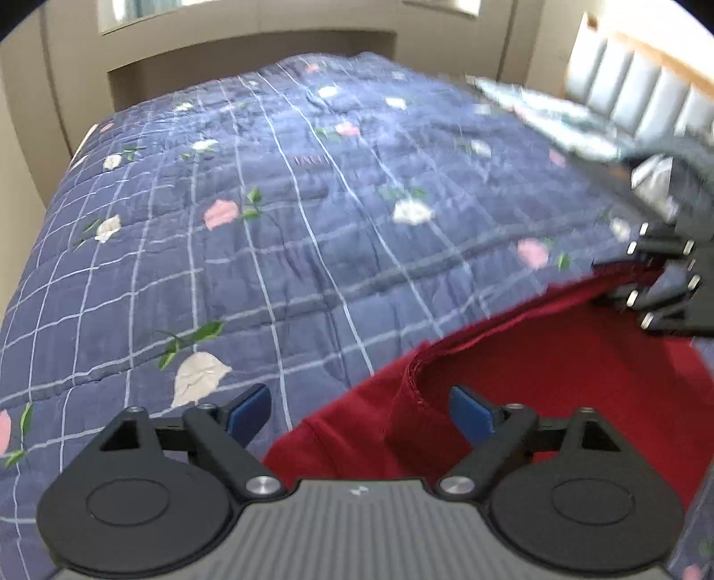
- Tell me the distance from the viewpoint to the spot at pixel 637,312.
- 27.2 cm.
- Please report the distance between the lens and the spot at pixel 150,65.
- 102.4 cm.
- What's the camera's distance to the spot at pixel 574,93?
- 115.9 cm.
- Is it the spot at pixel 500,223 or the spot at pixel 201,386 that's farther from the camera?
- The spot at pixel 500,223.
